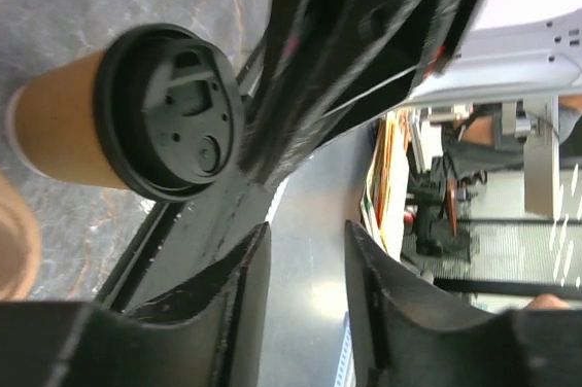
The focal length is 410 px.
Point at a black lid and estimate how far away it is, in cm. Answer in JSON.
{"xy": [168, 108], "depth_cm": 17.9}
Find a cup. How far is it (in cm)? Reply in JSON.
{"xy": [141, 116], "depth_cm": 16.7}
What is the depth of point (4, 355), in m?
0.031
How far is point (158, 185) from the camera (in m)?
0.187
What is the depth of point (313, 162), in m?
0.610
